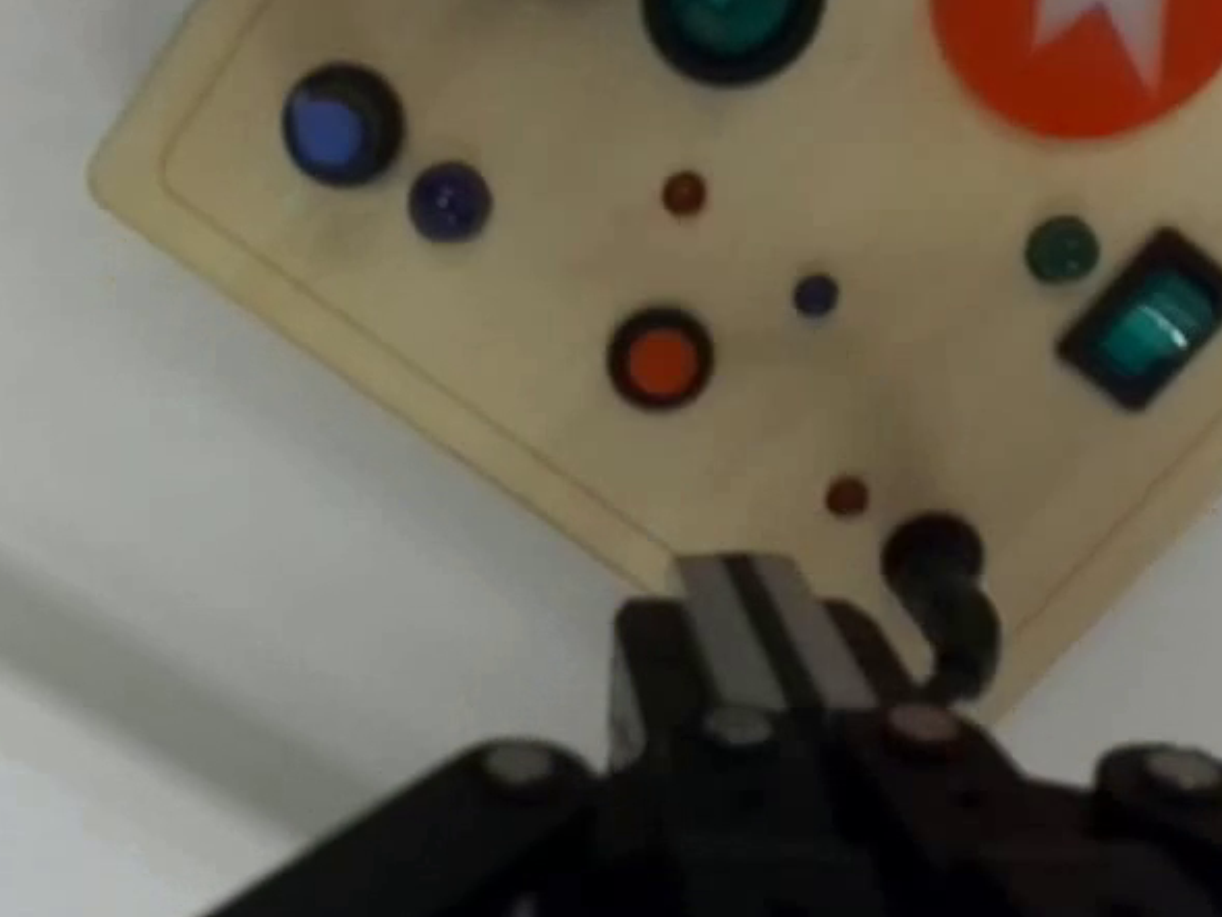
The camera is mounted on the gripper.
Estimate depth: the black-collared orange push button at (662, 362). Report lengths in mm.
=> It's about 199 millimetres away.
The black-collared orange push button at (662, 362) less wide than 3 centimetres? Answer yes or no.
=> Yes
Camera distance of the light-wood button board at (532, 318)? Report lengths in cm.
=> It's roughly 20.3 centimetres from the lens.
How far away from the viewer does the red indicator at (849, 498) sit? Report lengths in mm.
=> It's 208 millimetres away.
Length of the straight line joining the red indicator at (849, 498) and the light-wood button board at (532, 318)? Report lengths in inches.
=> About 2.0 inches, straight-line.
